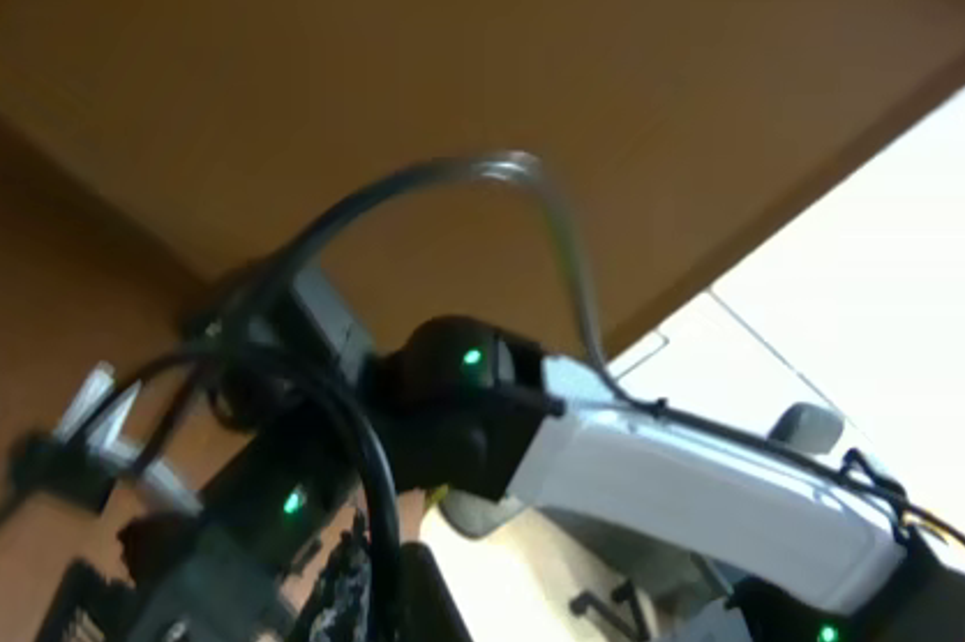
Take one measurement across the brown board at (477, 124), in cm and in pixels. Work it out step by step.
Physical size ≈ 99.3 cm
Edges: (17, 124), (908, 124)
Size in pixels = 908 - 17 = 891 px
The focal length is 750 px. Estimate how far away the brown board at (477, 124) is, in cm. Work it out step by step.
Depth = focal length * physical size / size in pixels = 750 * 99.3 / 891 = 83.6 cm
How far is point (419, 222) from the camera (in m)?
0.884
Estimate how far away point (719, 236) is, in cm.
83.2
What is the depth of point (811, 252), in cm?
241.3
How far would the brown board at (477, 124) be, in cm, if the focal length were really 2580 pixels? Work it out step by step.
Depth = focal length * physical size / size in pixels = 2580 * 99.3 / 891 = 287.5 cm
